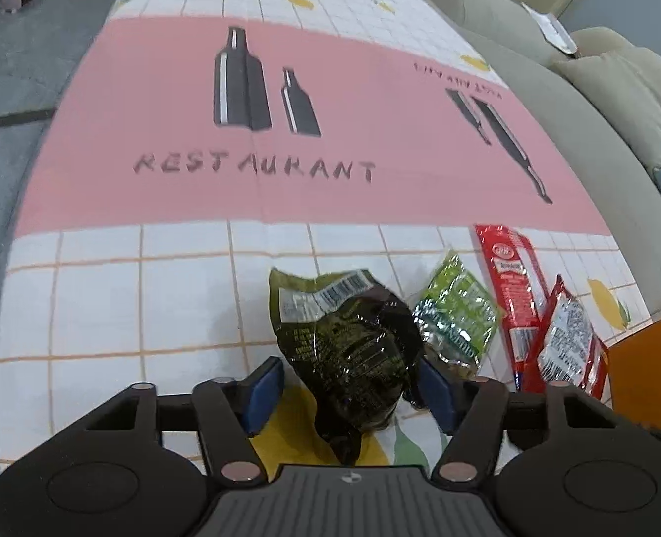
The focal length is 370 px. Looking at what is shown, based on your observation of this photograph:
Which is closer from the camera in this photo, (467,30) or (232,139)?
(232,139)

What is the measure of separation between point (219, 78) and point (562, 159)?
0.443 m

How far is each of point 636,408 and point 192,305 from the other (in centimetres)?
32.3

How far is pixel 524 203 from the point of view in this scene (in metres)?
0.317

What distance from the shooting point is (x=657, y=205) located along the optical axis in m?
0.526

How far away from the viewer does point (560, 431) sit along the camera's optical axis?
61mm

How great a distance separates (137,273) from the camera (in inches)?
6.51

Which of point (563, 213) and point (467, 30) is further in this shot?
point (467, 30)

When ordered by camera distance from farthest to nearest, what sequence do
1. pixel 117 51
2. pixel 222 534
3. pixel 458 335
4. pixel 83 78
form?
pixel 117 51, pixel 83 78, pixel 458 335, pixel 222 534

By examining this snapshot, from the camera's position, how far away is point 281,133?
24.9cm

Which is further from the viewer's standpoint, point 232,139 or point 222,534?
point 232,139

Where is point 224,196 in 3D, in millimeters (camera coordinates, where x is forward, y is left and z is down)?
(205, 61, -41)

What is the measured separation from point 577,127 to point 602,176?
5.51 inches

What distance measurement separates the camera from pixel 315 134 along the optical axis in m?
0.260

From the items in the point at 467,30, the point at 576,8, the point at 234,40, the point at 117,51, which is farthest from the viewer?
the point at 576,8

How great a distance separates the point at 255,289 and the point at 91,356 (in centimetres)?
8.8

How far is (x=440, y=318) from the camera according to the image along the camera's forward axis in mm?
184

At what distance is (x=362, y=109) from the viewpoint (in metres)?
0.300

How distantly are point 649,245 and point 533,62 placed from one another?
0.549 m

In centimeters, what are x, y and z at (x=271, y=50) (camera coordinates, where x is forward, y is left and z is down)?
(31.2, 5.9, -21.1)

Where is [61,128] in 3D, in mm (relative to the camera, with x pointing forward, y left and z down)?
(193, 188, -98)

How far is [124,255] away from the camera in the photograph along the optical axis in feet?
0.549

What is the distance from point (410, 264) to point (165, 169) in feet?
0.529
